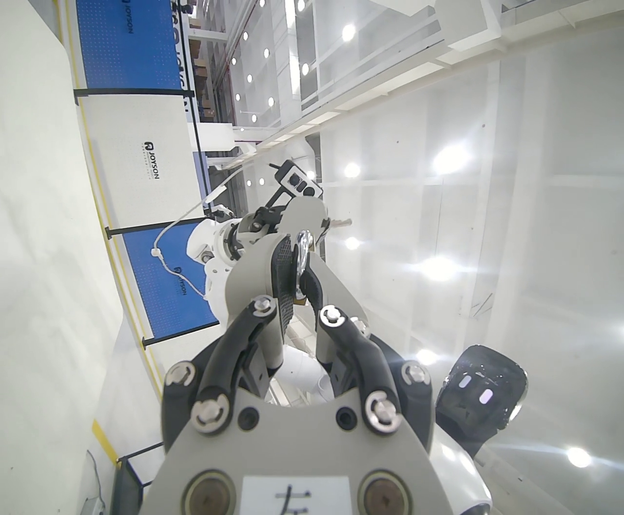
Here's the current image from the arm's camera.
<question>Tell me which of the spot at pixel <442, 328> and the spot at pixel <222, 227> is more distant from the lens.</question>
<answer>The spot at pixel <442, 328>.</answer>
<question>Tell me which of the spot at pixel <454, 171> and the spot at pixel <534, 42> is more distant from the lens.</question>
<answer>The spot at pixel <454, 171>.</answer>
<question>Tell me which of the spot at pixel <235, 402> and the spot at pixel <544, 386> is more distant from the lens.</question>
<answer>The spot at pixel <544, 386>.</answer>
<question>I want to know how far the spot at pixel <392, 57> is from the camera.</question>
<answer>13.1 ft.</answer>
